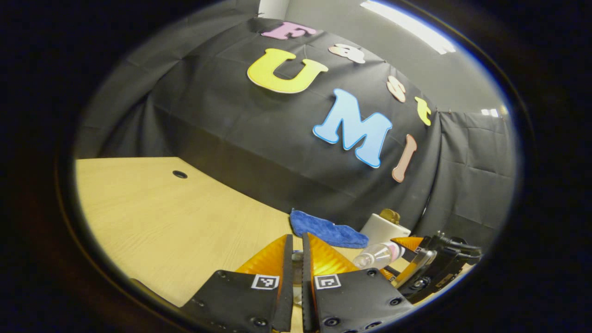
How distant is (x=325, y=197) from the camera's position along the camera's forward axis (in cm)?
63.1

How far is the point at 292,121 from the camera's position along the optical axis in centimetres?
60.2

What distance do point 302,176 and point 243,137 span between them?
0.312 metres

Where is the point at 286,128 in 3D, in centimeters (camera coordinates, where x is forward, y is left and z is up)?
(60.0, 3.8, 21.2)

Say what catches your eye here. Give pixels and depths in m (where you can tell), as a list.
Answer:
- wooden table [162,218]
- crumpled blue cloth [328,229]: 0.537 m
- teapot [381,229]: 0.515 m

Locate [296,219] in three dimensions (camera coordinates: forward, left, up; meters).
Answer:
(0.503, -0.003, -0.191)

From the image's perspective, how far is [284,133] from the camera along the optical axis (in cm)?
59.9

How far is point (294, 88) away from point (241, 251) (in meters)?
0.722

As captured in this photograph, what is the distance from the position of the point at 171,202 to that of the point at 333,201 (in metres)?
0.606

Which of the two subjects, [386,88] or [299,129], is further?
[386,88]

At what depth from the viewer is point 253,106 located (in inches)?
22.58

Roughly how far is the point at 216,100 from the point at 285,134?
381 millimetres

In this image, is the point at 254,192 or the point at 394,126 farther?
the point at 394,126

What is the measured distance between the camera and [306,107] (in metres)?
0.608

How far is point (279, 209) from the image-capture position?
0.609 m

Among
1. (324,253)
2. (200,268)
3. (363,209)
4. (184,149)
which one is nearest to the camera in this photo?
(324,253)

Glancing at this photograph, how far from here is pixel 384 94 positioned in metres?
0.666

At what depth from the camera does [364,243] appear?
50.3 cm
